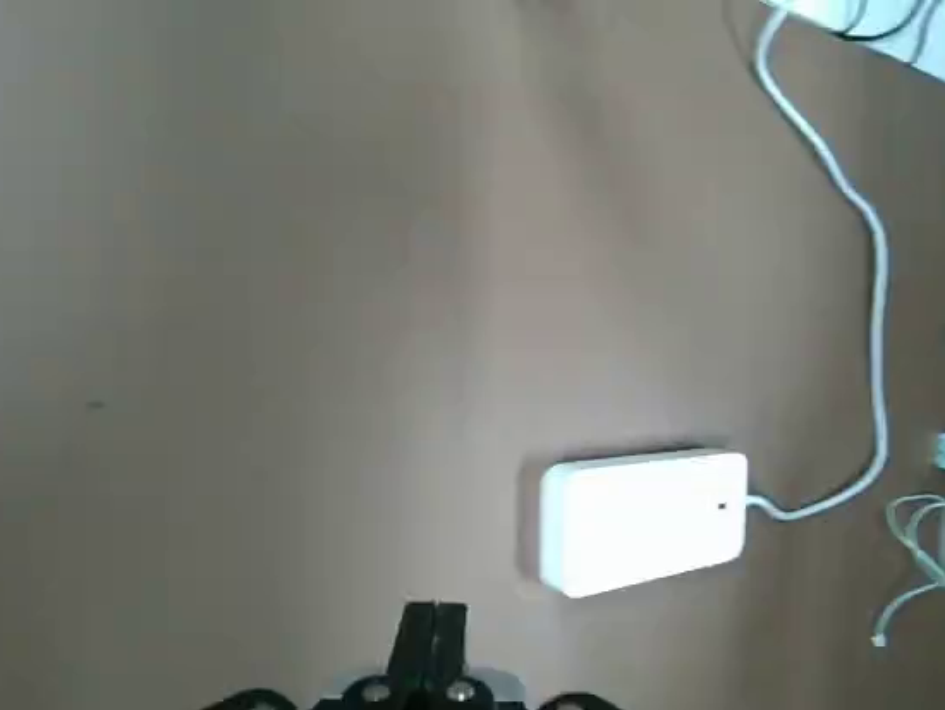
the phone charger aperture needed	3.6 inches
